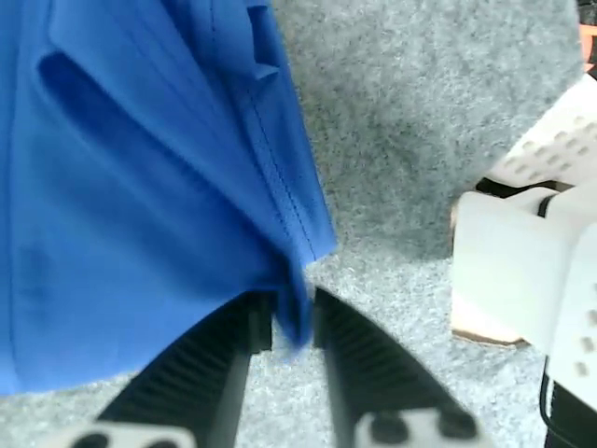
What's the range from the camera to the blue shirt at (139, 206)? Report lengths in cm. 13
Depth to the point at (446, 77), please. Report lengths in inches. 6
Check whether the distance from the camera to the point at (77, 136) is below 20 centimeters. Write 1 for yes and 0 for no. 1
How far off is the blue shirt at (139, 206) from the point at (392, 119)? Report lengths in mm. 94
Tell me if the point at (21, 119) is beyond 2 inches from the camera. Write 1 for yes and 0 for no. 1
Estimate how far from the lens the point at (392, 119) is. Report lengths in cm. 16
